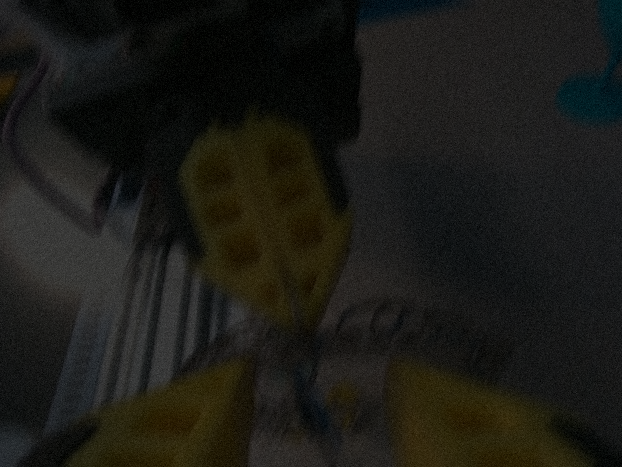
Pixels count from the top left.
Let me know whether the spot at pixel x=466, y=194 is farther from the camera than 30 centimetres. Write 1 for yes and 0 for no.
1

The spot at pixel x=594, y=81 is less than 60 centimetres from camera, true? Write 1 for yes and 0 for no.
1

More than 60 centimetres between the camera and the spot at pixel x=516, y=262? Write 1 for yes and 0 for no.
0

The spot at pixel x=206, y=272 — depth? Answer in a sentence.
The z-distance from the camera to the spot at pixel x=206, y=272 is 11.1 centimetres.

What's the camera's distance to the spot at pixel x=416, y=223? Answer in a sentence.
The photo places the spot at pixel x=416, y=223 at a depth of 37.2 centimetres.

